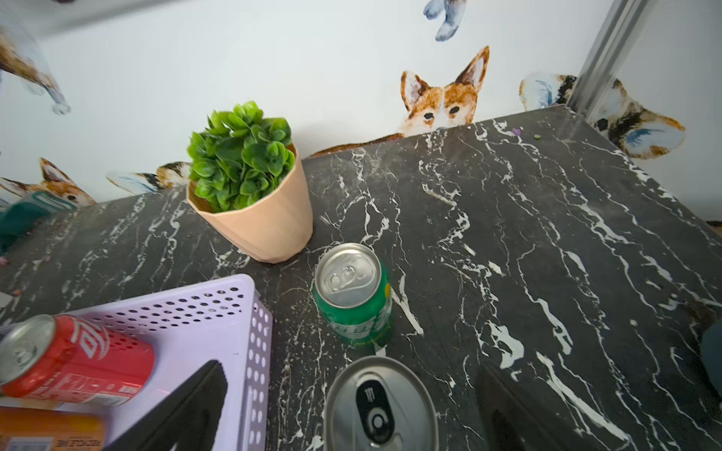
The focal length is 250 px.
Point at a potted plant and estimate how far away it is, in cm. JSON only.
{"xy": [246, 186], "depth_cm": 27.0}
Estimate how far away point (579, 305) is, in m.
0.262
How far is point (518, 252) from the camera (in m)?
0.307
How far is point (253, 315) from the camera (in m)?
0.257
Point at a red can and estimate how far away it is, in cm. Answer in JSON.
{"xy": [66, 360], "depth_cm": 22.7}
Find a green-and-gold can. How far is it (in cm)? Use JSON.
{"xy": [352, 287], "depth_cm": 19.8}
